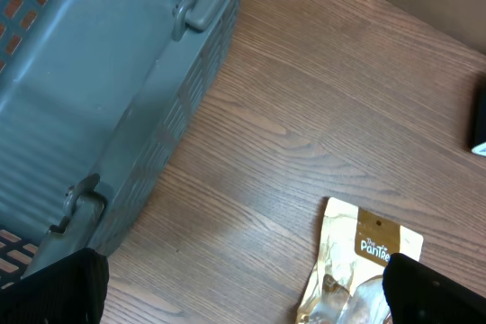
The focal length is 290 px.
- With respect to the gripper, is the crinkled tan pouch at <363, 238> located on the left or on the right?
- right
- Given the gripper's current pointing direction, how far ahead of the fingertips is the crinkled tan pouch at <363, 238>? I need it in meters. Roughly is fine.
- 0.23 m
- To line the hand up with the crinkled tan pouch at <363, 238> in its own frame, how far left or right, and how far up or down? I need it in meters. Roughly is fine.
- right 0.16 m and down 0.18 m
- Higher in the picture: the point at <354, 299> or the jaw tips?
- the jaw tips
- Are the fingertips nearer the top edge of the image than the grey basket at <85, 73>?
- no
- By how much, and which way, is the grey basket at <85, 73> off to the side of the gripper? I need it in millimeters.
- left 216 mm
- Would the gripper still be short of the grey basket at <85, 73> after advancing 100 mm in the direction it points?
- yes
